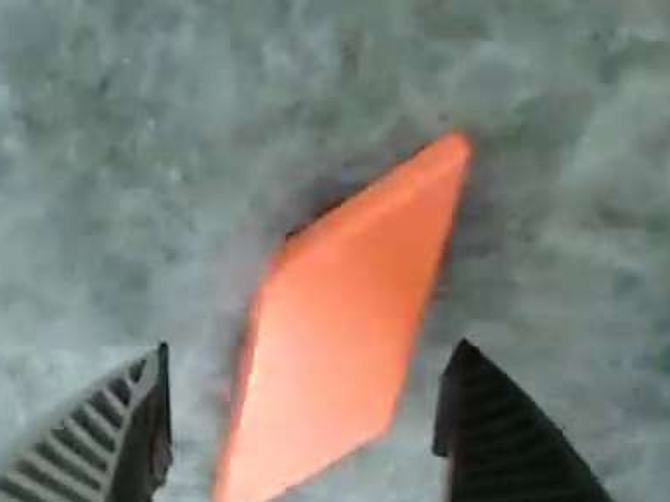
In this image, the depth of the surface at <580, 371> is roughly 13 centimeters.
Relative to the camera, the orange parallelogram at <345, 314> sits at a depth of 11 centimeters.
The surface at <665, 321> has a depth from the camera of 13 centimeters.
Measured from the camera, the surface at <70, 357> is 12 centimeters away.
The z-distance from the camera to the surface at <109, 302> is 12 centimeters.
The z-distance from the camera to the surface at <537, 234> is 12 centimeters.
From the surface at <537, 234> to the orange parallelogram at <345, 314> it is 3 centimeters.
